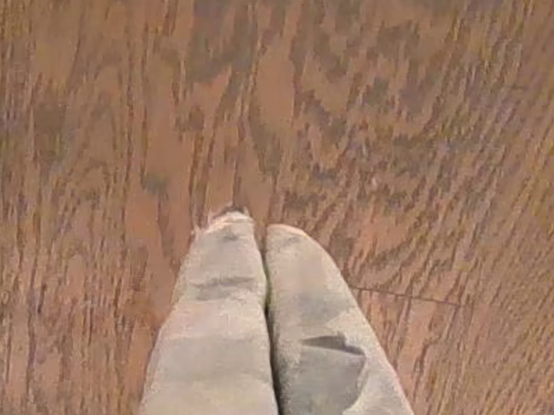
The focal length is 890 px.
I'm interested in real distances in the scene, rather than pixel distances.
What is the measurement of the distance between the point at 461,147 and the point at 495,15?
0.084 meters

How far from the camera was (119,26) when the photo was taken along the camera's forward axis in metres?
0.558

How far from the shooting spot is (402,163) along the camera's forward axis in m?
0.585

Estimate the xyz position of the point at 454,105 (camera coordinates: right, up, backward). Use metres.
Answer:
(0.110, 0.062, -0.590)

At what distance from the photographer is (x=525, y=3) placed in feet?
1.953

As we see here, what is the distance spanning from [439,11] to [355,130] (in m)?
0.090

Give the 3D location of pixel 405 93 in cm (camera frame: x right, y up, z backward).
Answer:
(7.8, 7.0, -58.5)

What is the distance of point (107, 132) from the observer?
55.8cm

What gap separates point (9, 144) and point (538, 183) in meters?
0.337

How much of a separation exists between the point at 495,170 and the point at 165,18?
230mm

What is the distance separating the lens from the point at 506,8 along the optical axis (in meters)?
0.593

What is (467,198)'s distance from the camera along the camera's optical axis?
23.30 inches

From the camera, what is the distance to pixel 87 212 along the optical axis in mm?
556

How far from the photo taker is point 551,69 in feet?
1.963

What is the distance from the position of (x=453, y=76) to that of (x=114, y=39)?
0.214m

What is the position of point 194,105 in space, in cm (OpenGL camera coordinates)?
(-5.3, 6.3, -56.6)

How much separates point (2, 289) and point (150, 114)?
0.476 feet

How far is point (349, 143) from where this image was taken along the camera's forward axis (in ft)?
1.904
